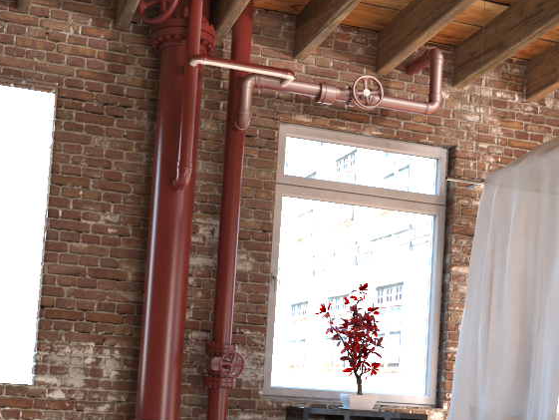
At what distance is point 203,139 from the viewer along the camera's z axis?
560cm

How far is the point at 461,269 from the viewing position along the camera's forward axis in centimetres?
608

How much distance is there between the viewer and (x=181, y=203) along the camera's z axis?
5.16 m

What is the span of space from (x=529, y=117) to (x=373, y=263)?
1.60 metres

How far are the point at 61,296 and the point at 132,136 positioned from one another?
108cm

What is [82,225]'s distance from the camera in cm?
525

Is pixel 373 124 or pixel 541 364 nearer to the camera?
pixel 541 364

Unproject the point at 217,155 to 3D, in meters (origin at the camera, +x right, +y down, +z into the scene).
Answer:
(-0.39, -0.34, 5.62)

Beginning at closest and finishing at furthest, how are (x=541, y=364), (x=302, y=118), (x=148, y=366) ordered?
(x=541, y=364) → (x=148, y=366) → (x=302, y=118)

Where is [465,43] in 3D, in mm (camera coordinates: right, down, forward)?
(1246, -1107, 6206)

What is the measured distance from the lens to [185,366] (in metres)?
5.31

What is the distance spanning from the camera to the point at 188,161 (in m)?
5.05

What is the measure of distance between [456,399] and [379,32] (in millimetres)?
2733

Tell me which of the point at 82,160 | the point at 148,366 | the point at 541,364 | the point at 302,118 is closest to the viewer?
the point at 541,364

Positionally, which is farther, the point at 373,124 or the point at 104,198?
the point at 373,124

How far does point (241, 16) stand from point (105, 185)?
1.32 metres

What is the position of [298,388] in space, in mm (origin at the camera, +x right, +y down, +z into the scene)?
(128, 1151, 5612)

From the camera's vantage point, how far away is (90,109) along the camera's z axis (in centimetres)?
539

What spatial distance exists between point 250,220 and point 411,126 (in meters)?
1.34

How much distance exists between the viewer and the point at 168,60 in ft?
17.5

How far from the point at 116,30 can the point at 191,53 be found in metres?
0.66

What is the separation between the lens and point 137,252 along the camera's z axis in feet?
17.5

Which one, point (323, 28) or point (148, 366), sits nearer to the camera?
point (148, 366)
